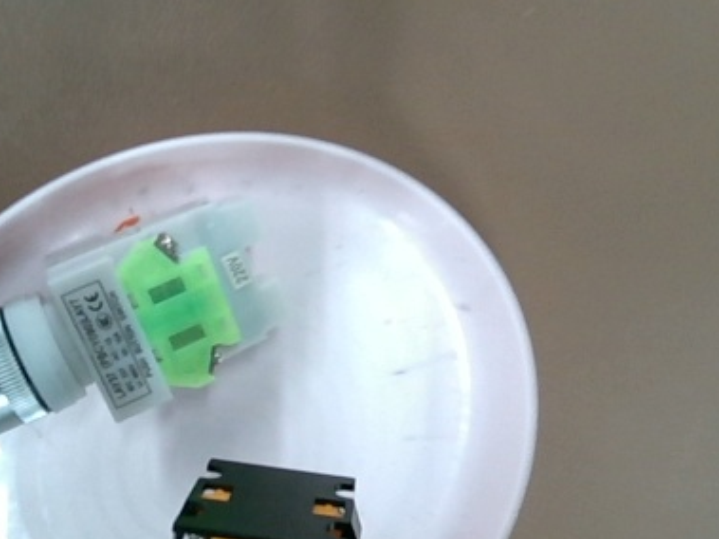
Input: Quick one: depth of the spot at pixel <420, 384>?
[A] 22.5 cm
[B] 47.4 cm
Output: [A]
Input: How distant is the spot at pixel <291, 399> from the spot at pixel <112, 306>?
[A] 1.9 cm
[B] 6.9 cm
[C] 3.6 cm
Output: [B]
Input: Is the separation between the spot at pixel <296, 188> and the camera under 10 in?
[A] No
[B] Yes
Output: [B]
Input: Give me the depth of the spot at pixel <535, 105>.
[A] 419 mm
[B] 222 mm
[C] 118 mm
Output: [B]
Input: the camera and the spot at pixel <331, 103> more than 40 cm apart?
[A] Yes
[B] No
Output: [B]
